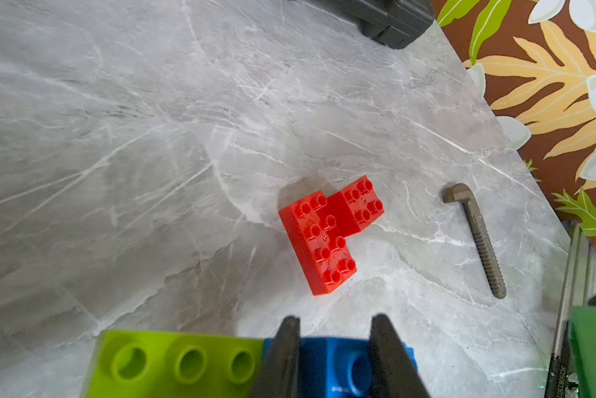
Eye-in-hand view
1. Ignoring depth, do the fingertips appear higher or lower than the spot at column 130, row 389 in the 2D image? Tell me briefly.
The fingertips are higher in the 2D image.
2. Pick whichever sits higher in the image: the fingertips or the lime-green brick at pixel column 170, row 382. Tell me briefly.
The fingertips are higher in the image.
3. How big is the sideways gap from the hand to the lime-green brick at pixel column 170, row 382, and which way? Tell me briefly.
From here, 1.6 in to the left.
